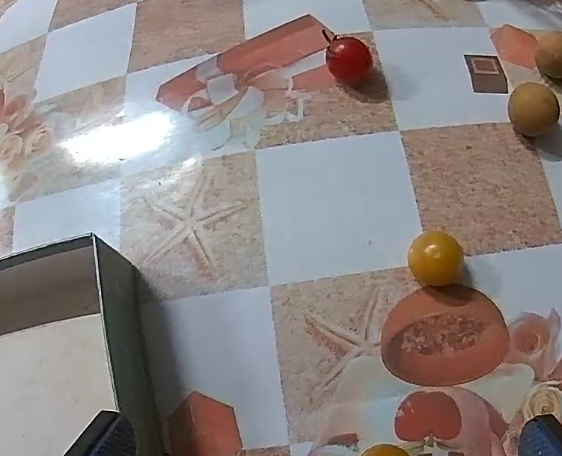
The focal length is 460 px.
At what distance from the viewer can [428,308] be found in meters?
0.176

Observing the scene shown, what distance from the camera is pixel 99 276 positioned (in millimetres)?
162

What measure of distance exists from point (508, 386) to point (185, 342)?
0.133 m

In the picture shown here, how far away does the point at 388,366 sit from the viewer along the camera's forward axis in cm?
17.0

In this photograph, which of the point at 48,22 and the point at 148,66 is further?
the point at 48,22

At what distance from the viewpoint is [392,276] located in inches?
7.18

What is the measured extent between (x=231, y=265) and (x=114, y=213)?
65 mm

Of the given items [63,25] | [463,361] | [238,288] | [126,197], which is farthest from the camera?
[63,25]

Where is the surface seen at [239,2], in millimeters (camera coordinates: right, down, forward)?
(-26, -132, 246)

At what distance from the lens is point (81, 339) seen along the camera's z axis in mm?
187

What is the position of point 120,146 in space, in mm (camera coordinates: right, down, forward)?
(-81, -42, 221)

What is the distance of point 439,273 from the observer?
167 millimetres

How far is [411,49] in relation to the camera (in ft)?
0.724

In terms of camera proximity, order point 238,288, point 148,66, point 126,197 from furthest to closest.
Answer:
1. point 148,66
2. point 126,197
3. point 238,288

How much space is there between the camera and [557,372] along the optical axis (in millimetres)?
159

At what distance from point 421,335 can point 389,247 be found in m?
0.038

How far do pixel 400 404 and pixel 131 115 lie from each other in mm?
188

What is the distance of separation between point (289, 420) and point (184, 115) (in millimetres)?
150

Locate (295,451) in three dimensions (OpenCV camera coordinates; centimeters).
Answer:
(0.5, 8.6, 16.3)

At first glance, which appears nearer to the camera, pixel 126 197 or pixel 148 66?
pixel 126 197

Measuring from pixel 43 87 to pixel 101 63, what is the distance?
41 mm

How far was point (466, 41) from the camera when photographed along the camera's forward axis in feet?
0.722

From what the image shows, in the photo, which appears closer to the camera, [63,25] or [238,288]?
[238,288]
